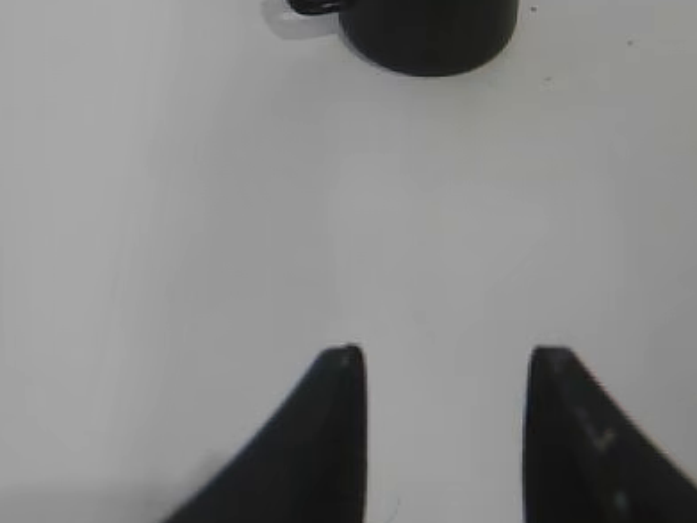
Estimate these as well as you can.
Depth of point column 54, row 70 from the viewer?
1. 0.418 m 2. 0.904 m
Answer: 1
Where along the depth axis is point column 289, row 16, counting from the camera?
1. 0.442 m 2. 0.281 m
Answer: 1
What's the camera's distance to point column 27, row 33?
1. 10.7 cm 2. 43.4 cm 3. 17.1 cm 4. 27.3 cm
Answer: 2
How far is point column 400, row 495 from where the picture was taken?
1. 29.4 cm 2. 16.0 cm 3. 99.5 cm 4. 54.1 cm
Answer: 1
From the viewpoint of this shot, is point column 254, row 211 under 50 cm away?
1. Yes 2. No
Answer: 1
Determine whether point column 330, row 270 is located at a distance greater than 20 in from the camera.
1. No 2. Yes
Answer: 1
